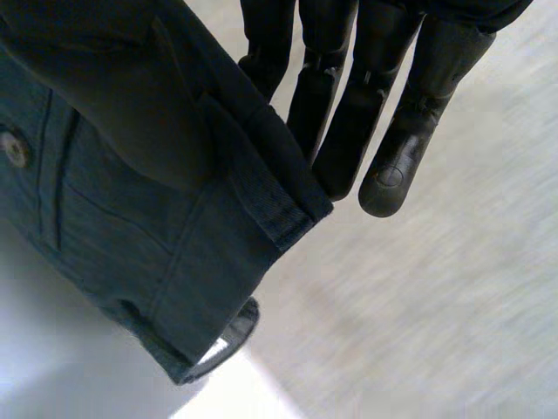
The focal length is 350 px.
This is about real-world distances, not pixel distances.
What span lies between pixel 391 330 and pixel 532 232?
0.25 m

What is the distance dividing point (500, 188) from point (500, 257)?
0.339 feet

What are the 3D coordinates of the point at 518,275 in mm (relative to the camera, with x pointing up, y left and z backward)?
(-100, -352, -494)

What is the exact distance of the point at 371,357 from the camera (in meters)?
0.52

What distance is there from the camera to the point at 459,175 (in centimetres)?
51.8

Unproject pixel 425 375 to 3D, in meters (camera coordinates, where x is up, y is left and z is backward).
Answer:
(-0.250, -0.221, -0.503)

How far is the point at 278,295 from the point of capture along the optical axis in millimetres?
548

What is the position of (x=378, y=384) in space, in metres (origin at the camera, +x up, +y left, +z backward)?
(-0.267, -0.154, -0.512)

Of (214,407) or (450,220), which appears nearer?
(214,407)

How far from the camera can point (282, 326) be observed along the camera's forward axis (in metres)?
0.54

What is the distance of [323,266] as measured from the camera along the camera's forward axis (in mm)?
540

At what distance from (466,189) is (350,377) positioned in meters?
0.33

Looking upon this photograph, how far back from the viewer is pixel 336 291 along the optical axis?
21.01 inches

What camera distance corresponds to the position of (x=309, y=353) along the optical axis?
20.95 inches

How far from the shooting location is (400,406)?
1.656 feet

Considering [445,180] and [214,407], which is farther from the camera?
[445,180]

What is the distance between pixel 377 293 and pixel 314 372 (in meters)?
0.16

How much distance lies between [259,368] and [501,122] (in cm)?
53.3

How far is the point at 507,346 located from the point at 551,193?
0.756 ft

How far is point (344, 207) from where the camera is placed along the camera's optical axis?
542 millimetres

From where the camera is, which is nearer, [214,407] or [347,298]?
[214,407]
